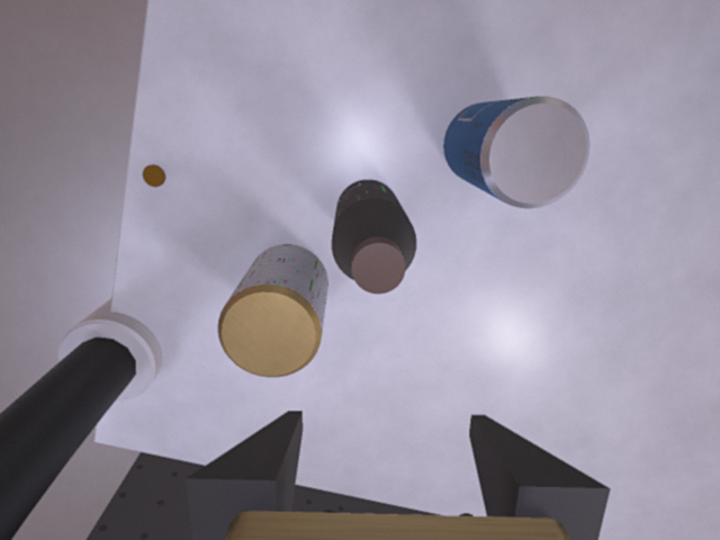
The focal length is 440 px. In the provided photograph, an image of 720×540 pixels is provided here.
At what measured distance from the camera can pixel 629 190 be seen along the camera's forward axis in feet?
1.30

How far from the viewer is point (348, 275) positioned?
11.47 inches

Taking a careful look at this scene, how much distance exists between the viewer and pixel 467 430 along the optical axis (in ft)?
1.56

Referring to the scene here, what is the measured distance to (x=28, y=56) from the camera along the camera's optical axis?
1.09m

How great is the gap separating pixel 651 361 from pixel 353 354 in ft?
1.00

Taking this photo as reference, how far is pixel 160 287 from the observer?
415mm

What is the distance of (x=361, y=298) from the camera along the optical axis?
1.390 feet

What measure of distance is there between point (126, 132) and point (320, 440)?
1035 mm

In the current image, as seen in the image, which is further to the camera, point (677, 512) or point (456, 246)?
point (677, 512)

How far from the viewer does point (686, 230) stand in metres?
0.41

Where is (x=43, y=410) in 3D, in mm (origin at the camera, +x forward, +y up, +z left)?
(307, -97, 220)

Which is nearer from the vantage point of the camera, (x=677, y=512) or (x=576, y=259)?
(x=576, y=259)

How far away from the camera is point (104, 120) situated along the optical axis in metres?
1.14

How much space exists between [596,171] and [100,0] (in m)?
1.20

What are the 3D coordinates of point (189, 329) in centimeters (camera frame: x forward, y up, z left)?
(43.0, -5.7, 16.6)

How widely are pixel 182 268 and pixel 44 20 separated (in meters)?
1.07

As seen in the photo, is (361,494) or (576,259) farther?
(361,494)

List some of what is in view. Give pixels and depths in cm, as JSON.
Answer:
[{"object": "can", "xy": [276, 313], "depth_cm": 30.7}, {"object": "bottle", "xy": [372, 233], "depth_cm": 26.0}, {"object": "coin", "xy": [154, 176], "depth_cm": 38.0}]
